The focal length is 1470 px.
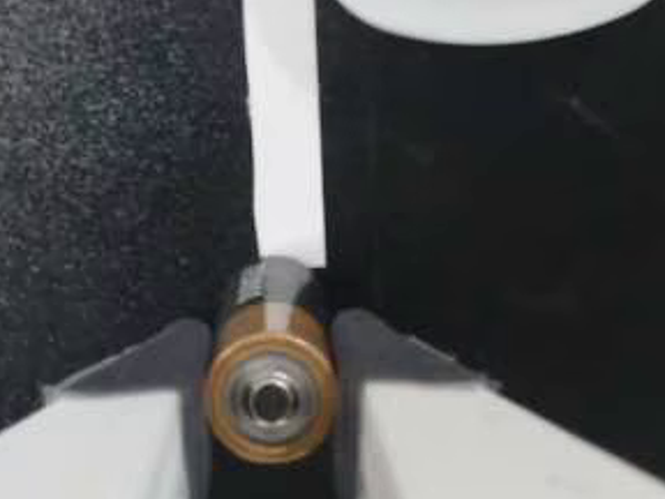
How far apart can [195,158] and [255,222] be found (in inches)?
0.45

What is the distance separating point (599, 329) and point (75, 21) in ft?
0.261

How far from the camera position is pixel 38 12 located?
19.1 cm

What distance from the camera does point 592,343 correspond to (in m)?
0.198

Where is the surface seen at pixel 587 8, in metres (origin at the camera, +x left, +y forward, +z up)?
(-0.030, 0.181, 0.029)

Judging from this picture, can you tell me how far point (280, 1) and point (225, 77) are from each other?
12mm

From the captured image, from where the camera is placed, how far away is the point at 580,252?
0.644 ft

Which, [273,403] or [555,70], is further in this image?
[555,70]

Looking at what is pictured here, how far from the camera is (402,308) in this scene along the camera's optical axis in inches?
7.74

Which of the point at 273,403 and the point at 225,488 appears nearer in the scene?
the point at 273,403

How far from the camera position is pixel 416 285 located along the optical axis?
19.6cm

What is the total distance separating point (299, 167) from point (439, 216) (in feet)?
0.064

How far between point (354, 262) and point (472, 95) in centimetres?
2.6

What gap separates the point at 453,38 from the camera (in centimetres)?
18.2

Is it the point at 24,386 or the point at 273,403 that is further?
the point at 24,386

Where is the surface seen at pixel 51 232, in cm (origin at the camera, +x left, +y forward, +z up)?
(3.7, 19.4, 0.2)

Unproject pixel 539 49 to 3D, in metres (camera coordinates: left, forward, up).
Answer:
(-0.026, 0.193, 0.025)

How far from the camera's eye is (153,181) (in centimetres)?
19.4

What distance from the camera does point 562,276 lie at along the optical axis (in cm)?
19.7

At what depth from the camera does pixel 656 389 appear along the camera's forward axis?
199 mm
